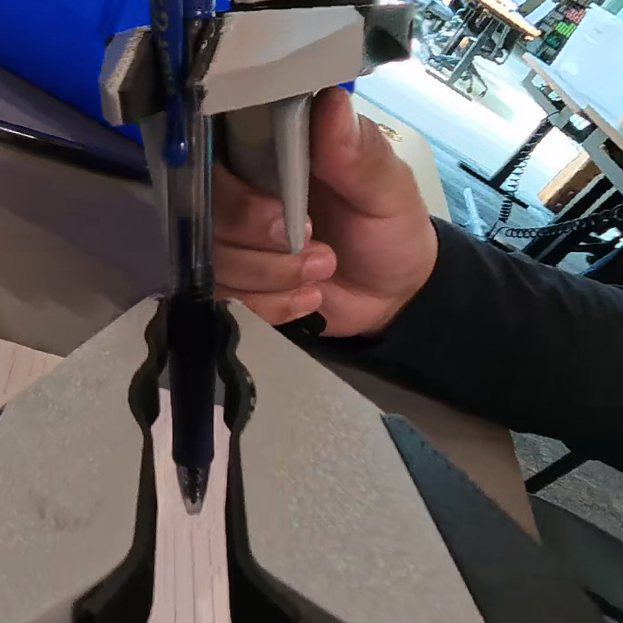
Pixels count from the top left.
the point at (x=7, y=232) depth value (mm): 250
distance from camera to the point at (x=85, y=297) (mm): 248
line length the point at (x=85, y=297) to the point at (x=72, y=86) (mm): 180
